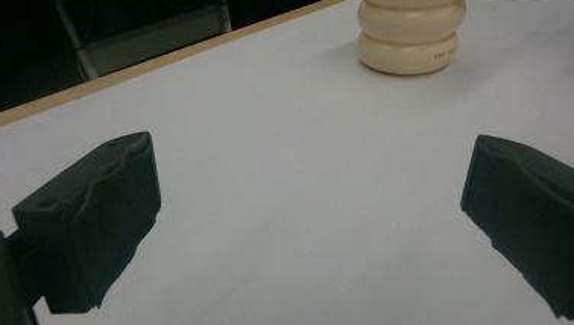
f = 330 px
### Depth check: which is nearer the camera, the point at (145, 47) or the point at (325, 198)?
point at (325, 198)

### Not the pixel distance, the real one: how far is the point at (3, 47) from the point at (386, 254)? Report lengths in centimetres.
193.3

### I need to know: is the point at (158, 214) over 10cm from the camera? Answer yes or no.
yes

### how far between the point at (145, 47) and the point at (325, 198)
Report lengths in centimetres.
179.8

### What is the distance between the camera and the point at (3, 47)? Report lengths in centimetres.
146.7

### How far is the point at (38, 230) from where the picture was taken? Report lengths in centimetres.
6.0

